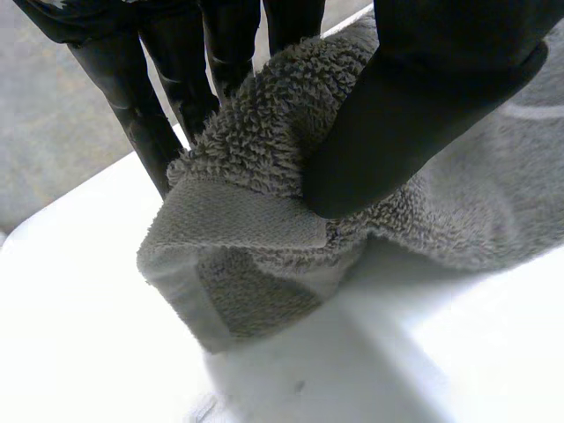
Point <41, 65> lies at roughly 54.1 cm from the camera.
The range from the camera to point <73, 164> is 61.6 cm.
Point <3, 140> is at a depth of 55.9 cm.
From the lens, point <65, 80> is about 56.2 cm away.
